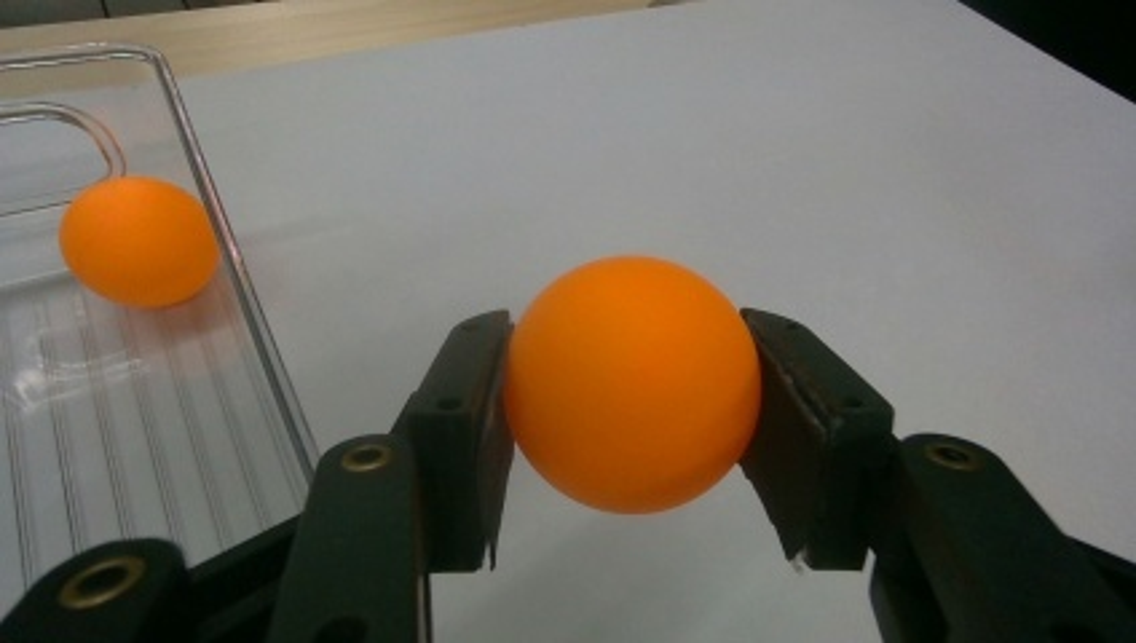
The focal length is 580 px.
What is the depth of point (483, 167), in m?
0.27
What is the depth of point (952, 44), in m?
0.44
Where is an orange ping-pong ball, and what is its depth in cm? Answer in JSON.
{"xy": [633, 373], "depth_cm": 6.7}
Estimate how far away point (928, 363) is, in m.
0.24
